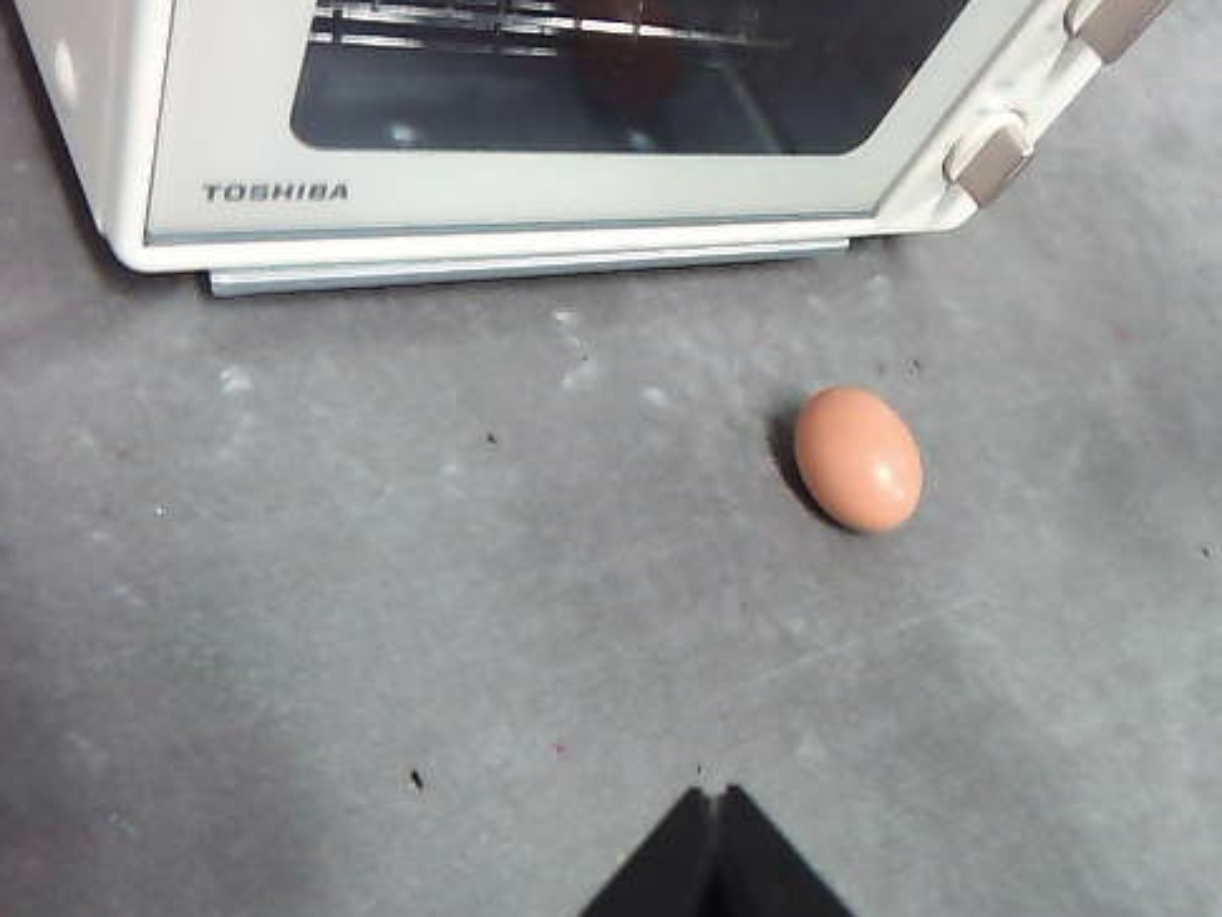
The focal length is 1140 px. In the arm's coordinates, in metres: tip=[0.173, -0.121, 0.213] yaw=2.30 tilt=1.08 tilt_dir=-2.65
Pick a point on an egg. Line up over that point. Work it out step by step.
Egg: pixel (862, 459)
Spot straight below the gripper: below the image
Gap right in the image ≈ 0.130 m
Gap up in the image ≈ 0.239 m
Image right, in the arm's axes = (cos(yaw), sin(yaw)) = (cos(2.30), sin(2.30)) = (-0.666, 0.746)
Image up, in the arm's axes = (-sin(yaw), cos(yaw)) = (-0.746, -0.666)
Move = gap right · image right + gap up · image up = 0.130 · (-0.666, 0.746) + 0.239 · (-0.746, -0.666) = (-0.265, -0.062) m
Goal = tip + move = (0.173, -0.121) + (-0.265, -0.062) = (-0.092, -0.183) m
Length of the move = √((-0.265)² + (-0.062)²) = 0.272 m
Lined up to begin with (within 0.02 m)? 0.272 ≥ 0.02, so no
